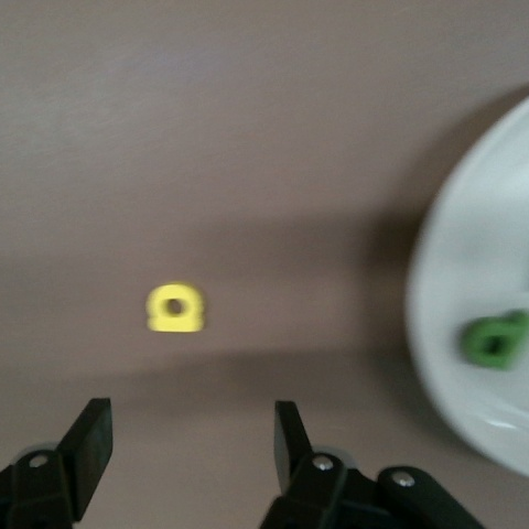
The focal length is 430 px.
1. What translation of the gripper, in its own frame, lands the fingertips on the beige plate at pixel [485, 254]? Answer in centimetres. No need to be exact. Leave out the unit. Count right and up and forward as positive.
[+13, +6, +4]
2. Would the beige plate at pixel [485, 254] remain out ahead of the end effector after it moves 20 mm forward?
Yes
